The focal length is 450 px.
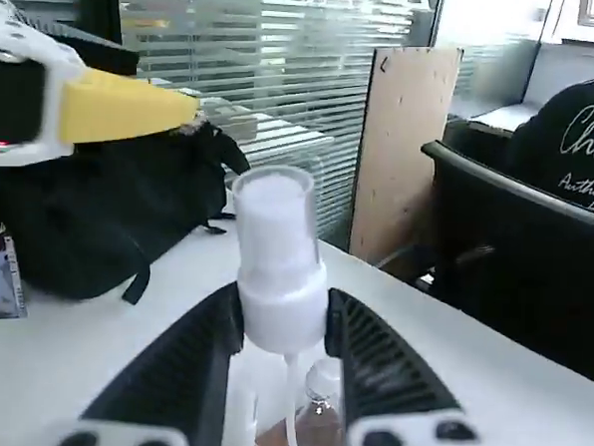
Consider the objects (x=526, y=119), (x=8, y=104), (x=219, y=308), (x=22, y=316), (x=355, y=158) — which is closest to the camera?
(x=219, y=308)

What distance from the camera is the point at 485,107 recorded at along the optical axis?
1517 mm

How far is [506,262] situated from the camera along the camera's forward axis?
601mm

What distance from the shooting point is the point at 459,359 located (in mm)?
498

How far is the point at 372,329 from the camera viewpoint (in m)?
0.111

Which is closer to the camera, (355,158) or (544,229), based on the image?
(544,229)

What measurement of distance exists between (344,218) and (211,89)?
0.549 meters

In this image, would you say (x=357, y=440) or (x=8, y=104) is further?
(x=8, y=104)

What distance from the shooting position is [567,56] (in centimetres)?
163.7

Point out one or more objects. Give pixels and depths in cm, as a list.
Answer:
- black chair (506, 264): 60.2 cm
- brown board (406, 144): 122.6 cm
- black bag (97, 214): 55.0 cm

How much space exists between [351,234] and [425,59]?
19.14 inches

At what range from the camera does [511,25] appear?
142.8 cm

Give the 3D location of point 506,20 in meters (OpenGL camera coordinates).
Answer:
(0.656, 0.633, -1.398)

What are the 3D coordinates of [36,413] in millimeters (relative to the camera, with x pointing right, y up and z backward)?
(-234, -171, -408)

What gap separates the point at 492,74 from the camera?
146.8 centimetres

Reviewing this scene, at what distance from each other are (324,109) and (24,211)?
0.699 metres

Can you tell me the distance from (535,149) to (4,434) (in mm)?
850

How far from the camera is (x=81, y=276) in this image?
0.537 m
